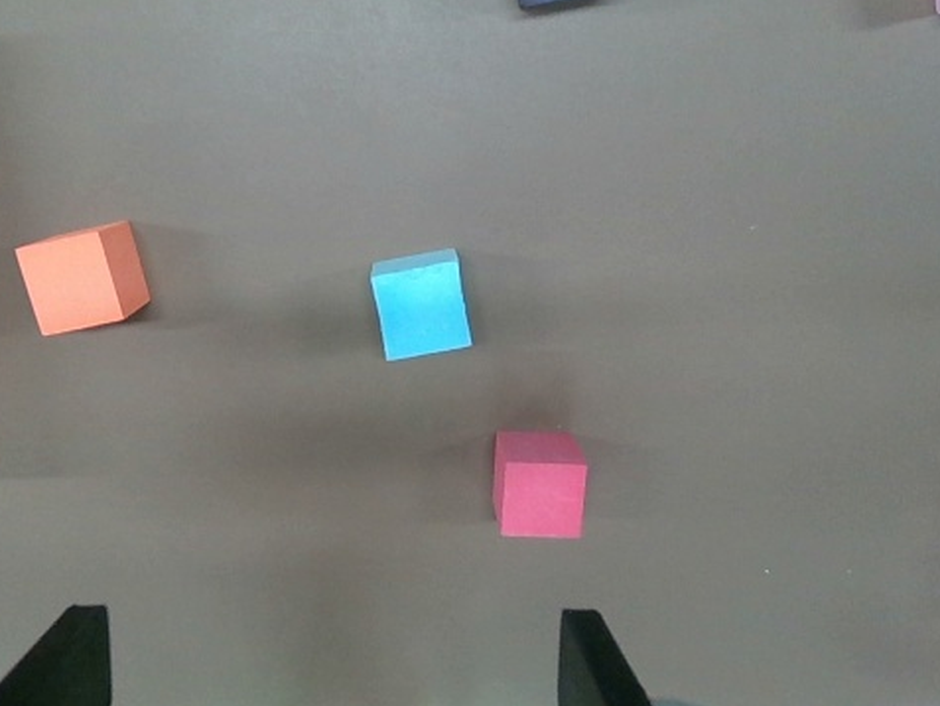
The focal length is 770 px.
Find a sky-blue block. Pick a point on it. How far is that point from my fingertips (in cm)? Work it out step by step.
Where the fingertips would meet: at (338, 626), depth ≈ 16.4 cm
Sky-blue block: at (416, 290), depth ≈ 50.6 cm
Forward = object depth − fingertip depth = 50.6 − 16.4 = 34.2 cm
Right of the fingertips ≈ 3.0 cm
Down from the fingertips ≈ -9.3 cm
Distance = √(forward² + right² + down²) = √(34.2² + 3.0² + (-9.3)²) = 35.6 cm
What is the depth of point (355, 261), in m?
0.567
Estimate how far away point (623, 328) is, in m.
0.575
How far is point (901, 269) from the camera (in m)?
0.557
